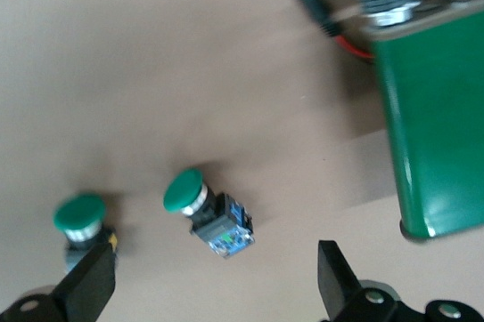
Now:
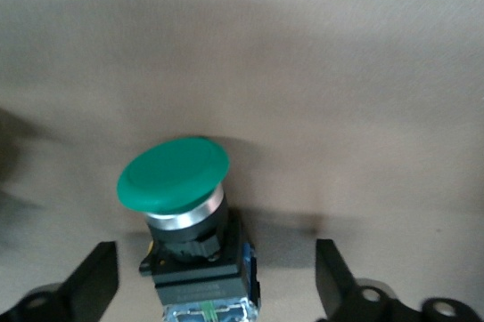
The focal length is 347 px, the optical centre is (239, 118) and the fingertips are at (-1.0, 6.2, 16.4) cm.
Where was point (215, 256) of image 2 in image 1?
[214, 215]
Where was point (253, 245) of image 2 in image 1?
[240, 202]
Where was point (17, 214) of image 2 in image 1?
[132, 231]
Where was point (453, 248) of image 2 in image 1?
[337, 164]
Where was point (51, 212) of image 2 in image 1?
[145, 224]
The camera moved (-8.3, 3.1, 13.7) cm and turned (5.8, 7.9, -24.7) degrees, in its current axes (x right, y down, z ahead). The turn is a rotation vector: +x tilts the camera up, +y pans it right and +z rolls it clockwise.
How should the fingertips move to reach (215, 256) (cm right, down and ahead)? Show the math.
In image 1: (214, 215)
Lens distortion: small
Corrected for the turn = (214, 215) rotated by (-5.8, -7.9, 24.7) degrees = (116, 225)
Shift in x = 116 - 215 = -99 px
Pixels from centre = 116 - 239 = -123 px
Depth = (focal length × move right - pixels from centre × move ahead) / shift = (347 × (-8.3) - (-123) × 13.7) / (-99) = (-2880.1 - (-1685.1)) / (-99) = -1195 / (-99) = 12.1 cm
Right of the camera = (x - centre x) × depth / focal length = (215 - 239) × 12.1 / 347 = -0.8 cm
Down from the camera = (y - centre y) × depth / focal length = (256 - 118) × 12.1 / 347 = 4.8 cm
From the fingertips = (right, down, depth) - fingertips = (-0.8, 4.8, 12.1) - (-1.0, 6.2, 16.4) = (0.2, -1.4, -4.3) cm
Between the fingers? maybe
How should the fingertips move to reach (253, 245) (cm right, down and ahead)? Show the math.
In image 1: (240, 202)
Lens distortion: small
Corrected for the turn = (240, 202) rotated by (-5.8, -7.9, 24.7) degrees = (148, 223)
Shift in x = 148 - 253 = -105 px
Pixels from centre = 148 - 239 = -91 px
Depth = (focal length × move right - pixels from centre × move ahead) / shift = (347 × (-8.3) - (-91) × 13.7) / (-105) = (-2880.1 - (-1246.7)) / (-105) = -1633.4 / (-105) = 15.6 cm
Right of the camera = (x - centre x) × depth / focal length = (253 - 239) × 15.6 / 347 = 0.6 cm
Down from the camera = (y - centre y) × depth / focal length = (245 - 118) × 15.6 / 347 = 5.7 cm
From the fingertips = (right, down, depth) - fingertips = (0.6, 5.7, 15.6) - (-1.0, 6.2, 16.4) = (1.6, -0.5, -0.8) cm
Between the fingers? yes
